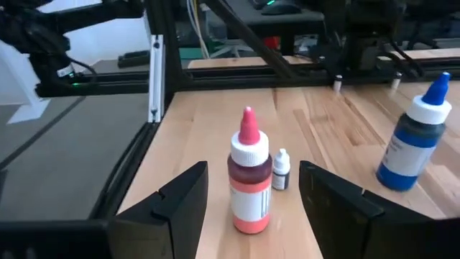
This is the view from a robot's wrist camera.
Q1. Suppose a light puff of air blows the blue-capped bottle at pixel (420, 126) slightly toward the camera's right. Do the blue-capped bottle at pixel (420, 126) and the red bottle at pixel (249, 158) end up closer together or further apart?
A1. further apart

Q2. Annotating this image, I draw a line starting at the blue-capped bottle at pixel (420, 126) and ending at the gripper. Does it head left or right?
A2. left

